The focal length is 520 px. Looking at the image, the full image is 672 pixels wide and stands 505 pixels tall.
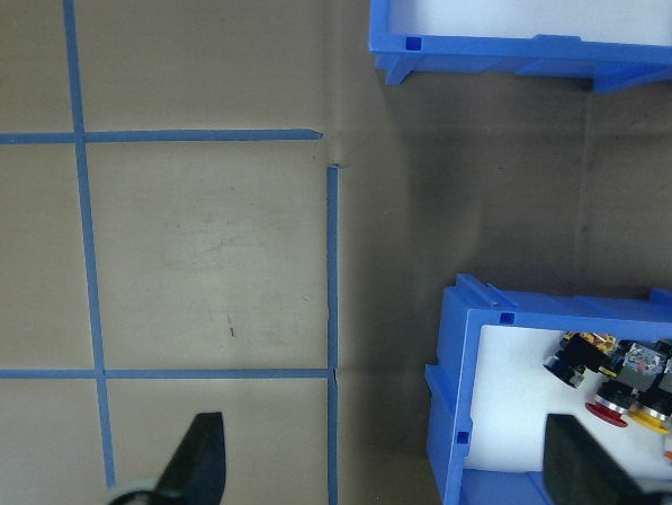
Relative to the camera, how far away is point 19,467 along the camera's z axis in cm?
55.3

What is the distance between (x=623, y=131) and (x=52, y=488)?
68.5 centimetres

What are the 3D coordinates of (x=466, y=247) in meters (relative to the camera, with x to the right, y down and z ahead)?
(0.127, -0.005, 0.508)

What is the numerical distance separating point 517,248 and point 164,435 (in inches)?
16.07

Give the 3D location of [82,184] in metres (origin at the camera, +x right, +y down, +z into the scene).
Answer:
(-0.246, -0.066, 0.504)

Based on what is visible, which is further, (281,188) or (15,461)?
(15,461)

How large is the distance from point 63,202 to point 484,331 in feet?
1.399

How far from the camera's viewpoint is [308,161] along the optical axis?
1.631ft

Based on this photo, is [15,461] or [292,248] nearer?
[292,248]

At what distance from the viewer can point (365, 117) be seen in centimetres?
49.0

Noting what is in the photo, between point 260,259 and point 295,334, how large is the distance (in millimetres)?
83

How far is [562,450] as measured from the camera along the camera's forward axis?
12.8 centimetres

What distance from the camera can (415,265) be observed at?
512 millimetres

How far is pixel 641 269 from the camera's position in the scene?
0.508 meters

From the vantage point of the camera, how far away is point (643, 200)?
1.633 feet

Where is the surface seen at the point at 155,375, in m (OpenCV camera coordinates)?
(-0.186, 0.127, 0.534)

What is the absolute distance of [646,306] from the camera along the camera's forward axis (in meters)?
0.482

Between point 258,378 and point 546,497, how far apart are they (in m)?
0.293

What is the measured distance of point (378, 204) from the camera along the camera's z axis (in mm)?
503

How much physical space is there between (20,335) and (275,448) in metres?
0.286

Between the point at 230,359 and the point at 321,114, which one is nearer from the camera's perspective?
the point at 321,114
